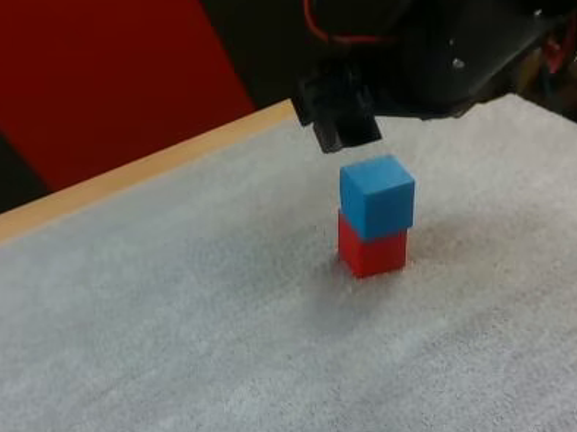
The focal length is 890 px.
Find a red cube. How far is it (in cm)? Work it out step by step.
Pixel: (372, 254)
Endpoints: (339, 246), (404, 246)
Apparent span = 404 - 339 = 65 px
True span ≈ 4.9 cm
Depth = focal length × true span / apparent span = 890 × 4.9 / 65 = 67.1 cm
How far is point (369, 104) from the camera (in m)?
0.48
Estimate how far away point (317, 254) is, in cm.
68.0
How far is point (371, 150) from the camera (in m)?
0.79
